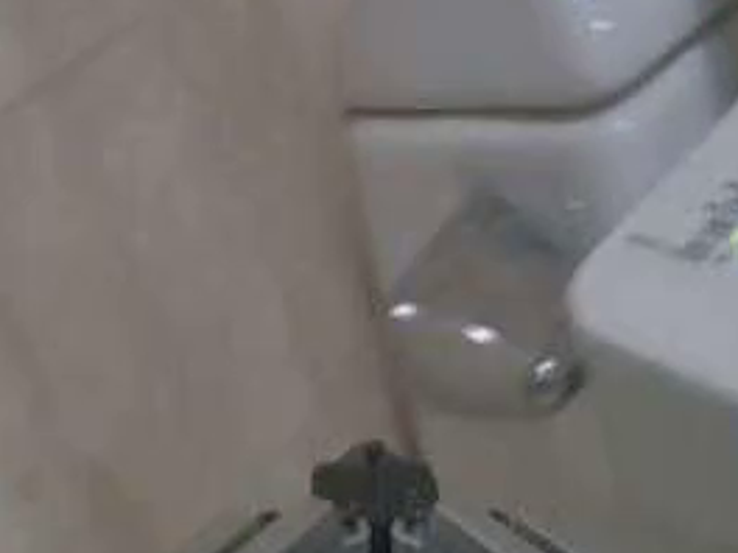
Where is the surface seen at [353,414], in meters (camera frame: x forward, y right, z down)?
(0.452, -0.009, 0.051)

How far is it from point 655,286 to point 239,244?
0.227 m

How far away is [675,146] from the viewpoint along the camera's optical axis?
293mm

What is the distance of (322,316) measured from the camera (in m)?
0.437

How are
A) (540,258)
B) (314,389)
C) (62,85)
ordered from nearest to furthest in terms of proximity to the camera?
(540,258) < (62,85) < (314,389)

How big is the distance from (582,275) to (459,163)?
11.5cm

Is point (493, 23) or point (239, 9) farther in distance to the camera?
point (239, 9)

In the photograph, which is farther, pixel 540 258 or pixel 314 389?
pixel 314 389

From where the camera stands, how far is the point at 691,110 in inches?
11.62

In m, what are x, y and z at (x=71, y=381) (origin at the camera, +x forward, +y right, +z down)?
(0.371, -0.124, 0.032)

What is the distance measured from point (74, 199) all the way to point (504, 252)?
0.574 ft

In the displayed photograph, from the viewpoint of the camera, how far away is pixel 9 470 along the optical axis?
0.362 m

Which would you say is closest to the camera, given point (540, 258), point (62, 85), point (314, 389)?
point (540, 258)

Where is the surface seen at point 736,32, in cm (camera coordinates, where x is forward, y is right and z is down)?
(30.3, 12.2, -6.1)

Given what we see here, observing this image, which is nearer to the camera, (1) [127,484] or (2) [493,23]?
(2) [493,23]

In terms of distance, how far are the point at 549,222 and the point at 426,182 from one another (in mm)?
67

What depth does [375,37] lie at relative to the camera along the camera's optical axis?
0.371 m

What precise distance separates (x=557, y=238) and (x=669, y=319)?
10.1 cm

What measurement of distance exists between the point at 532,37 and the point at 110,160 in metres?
0.178

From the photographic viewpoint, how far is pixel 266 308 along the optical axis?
41.9 cm

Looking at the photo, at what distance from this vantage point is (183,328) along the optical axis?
39.6 centimetres

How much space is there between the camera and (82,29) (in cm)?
35.9

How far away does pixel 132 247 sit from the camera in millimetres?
379
